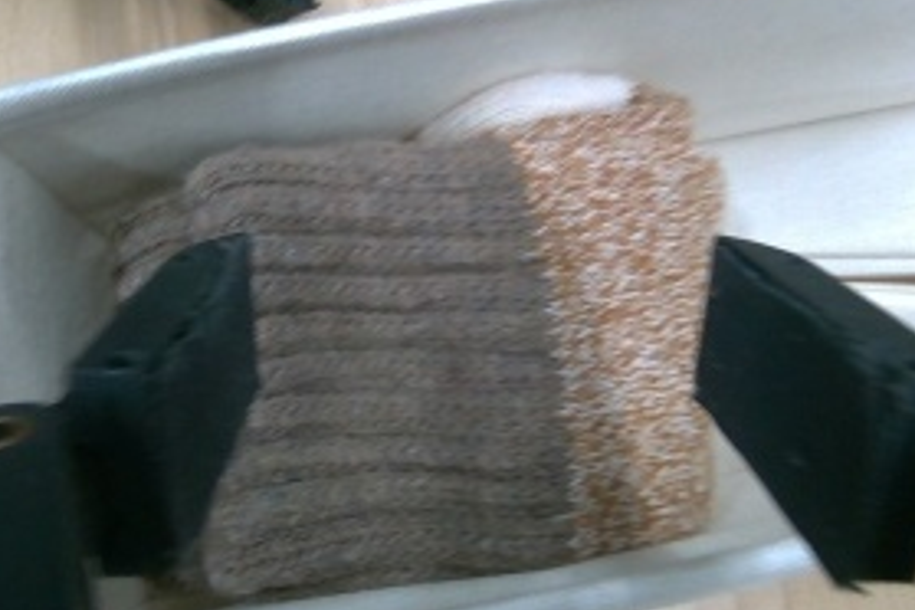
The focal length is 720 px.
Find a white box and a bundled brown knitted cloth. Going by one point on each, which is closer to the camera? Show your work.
White box: at (887, 54), depth ≈ 19.0 cm
Bundled brown knitted cloth: at (470, 441), depth ≈ 13.3 cm
Compare the depths: 13.3 < 19.0
Closer to the camera: bundled brown knitted cloth
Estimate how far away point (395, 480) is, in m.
0.13
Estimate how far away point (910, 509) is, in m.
0.07
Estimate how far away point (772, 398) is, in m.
0.08
